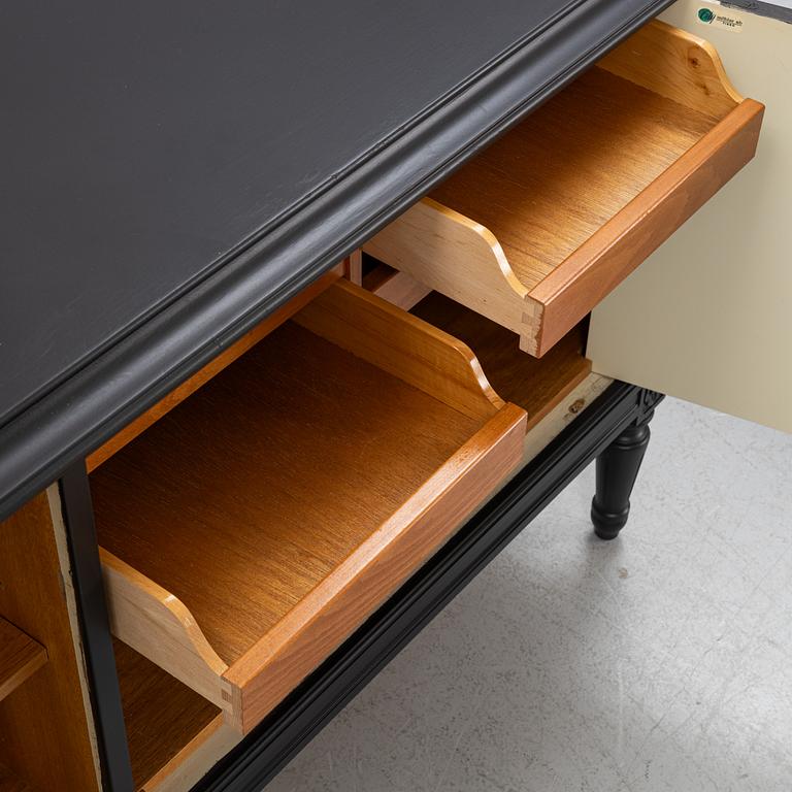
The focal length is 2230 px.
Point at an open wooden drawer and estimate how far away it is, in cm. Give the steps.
Position in the image: (295, 495)
Opposite edges: (134, 647), (462, 343)
Size in the image = sqrt((462 - 134)^2 + (647 - 343)^2) = 447 px
True size ≈ 38.1 cm
Depth = focal length * true size / size in the image = 2230 * 38.1 / 447 = 190.1 cm
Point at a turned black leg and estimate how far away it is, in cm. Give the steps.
Position in the image: (618, 479)
Opposite edges: (599, 537), (650, 410)
Size in the image = sqrt((650 - 599)^2 + (537 - 410)^2) = 137 px
True size ≈ 16.4 cm
Depth = focal length * true size / size in the image = 2230 * 16.4 / 137 = 266.9 cm
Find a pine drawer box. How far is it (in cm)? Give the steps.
Position in the image: (581, 189)
Opposite edges: (432, 288), (726, 80)
Size in the image = sqrt((726 - 432)^2 + (288 - 80)^2) = 360 px
True size ≈ 33.0 cm
Depth = focal length * true size / size in the image = 2230 * 33.0 / 360 = 204.4 cm
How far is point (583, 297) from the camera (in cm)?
190.8
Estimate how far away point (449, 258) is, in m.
1.89
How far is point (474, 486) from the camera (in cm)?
186.9
